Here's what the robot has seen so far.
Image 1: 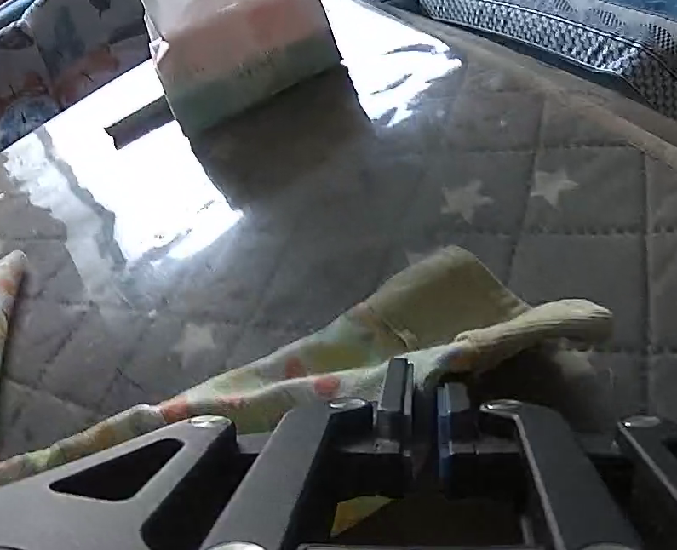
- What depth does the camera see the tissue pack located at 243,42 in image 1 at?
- 0.385 m
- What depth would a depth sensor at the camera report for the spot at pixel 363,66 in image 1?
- 0.401 m
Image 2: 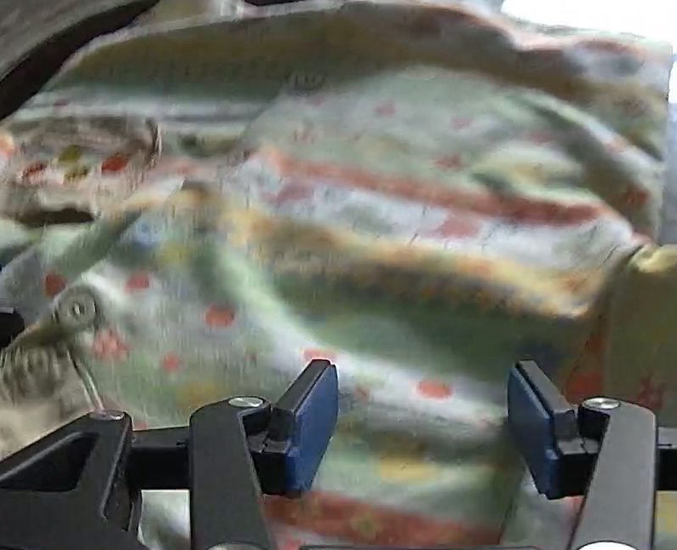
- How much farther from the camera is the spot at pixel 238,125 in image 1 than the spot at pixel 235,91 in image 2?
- 0.096 m
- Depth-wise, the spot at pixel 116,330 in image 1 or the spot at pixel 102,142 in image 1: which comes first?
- the spot at pixel 116,330 in image 1
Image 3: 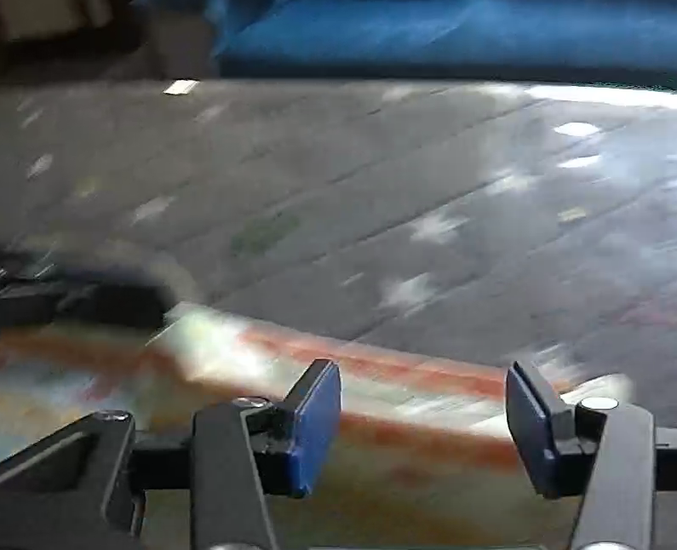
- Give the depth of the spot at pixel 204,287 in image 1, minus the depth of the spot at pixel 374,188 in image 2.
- 0.051 m
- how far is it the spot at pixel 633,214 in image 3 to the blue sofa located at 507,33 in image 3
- 1.036 m
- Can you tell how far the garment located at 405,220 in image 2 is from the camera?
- 0.218 m
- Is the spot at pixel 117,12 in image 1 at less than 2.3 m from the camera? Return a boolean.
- true
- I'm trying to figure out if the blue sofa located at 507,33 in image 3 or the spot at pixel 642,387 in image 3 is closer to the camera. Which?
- the spot at pixel 642,387 in image 3
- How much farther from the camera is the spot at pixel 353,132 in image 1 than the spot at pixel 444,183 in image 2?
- 0.106 m
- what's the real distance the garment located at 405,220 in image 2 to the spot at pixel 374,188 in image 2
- 0.023 m
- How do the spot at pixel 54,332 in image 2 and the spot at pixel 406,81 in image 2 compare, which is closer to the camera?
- the spot at pixel 54,332 in image 2
